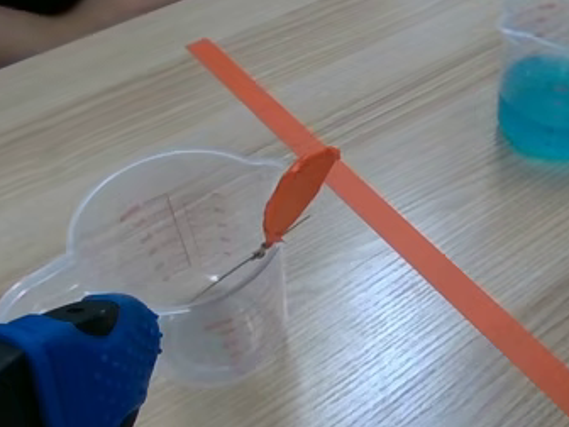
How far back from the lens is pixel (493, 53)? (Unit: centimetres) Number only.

50.6

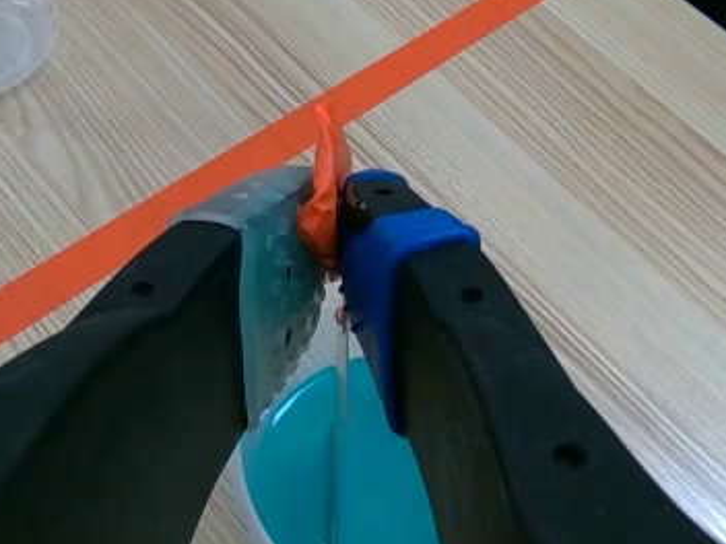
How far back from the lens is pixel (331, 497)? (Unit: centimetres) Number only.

27.6

